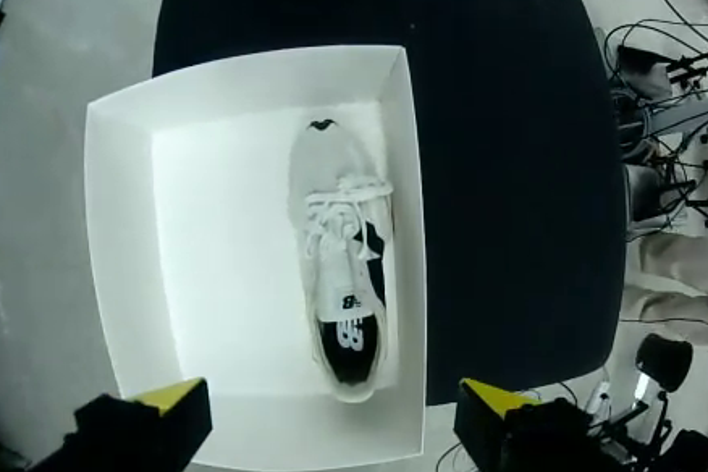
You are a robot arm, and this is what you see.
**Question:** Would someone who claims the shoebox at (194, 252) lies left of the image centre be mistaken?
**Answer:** no

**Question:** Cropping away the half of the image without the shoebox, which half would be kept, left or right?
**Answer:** left

